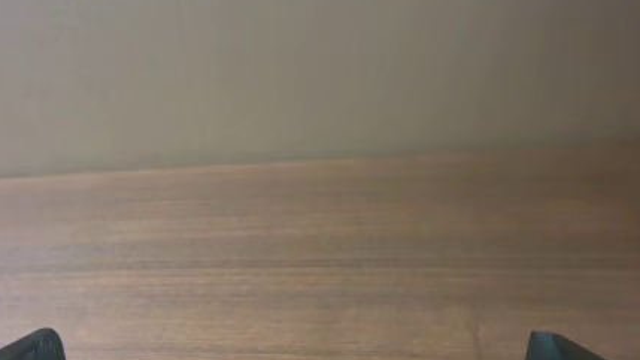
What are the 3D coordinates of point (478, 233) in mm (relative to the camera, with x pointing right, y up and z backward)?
(144, -49, -449)

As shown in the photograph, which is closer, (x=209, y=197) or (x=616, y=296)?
(x=616, y=296)

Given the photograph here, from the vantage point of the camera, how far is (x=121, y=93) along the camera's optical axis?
62.1cm

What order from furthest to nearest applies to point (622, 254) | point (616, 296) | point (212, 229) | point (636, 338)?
point (212, 229) → point (622, 254) → point (616, 296) → point (636, 338)

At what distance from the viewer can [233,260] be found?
44.5 centimetres

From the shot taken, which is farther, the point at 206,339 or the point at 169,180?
the point at 169,180

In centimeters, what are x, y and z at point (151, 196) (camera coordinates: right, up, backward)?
(-20.6, -2.0, -58.1)

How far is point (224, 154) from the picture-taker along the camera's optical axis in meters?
0.651

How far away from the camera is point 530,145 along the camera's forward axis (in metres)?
0.606

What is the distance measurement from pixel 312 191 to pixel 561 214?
25.4 centimetres

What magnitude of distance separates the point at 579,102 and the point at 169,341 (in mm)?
524

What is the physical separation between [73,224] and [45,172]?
0.652 feet

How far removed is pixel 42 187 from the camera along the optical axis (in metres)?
0.637

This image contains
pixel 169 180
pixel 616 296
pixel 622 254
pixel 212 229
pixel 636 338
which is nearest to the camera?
pixel 636 338

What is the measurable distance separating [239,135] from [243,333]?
0.331 meters

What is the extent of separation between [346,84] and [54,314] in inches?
15.64

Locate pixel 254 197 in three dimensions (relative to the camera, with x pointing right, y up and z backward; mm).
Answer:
(-75, -20, -551)

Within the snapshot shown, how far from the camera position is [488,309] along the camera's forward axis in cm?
35.9

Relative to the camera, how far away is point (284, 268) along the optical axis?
16.89 inches

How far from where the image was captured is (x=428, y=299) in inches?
14.82

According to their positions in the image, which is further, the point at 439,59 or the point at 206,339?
the point at 439,59

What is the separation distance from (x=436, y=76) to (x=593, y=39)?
0.572 ft

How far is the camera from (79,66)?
1.999ft
